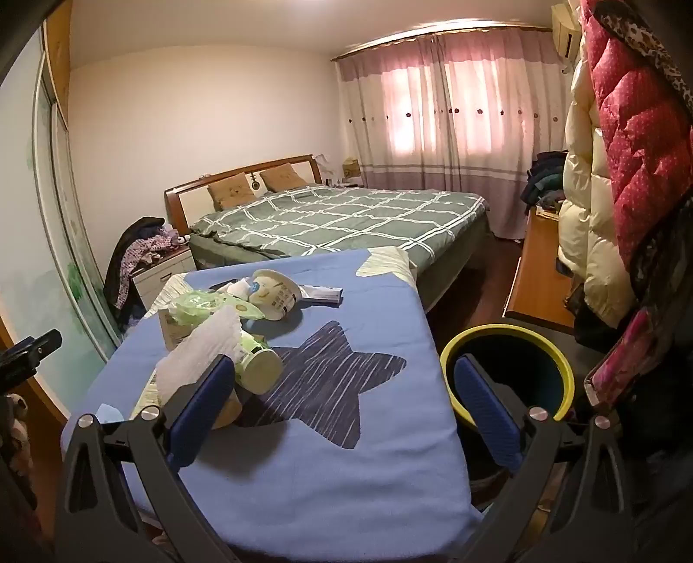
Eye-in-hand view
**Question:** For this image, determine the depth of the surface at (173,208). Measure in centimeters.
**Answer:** 203.8 centimeters

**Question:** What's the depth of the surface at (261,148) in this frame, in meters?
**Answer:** 2.653 meters

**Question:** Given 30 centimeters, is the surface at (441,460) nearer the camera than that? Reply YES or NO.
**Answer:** YES

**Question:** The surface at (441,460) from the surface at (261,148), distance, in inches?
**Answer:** 124.2 inches

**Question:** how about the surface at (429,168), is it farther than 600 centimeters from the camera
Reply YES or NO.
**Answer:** NO

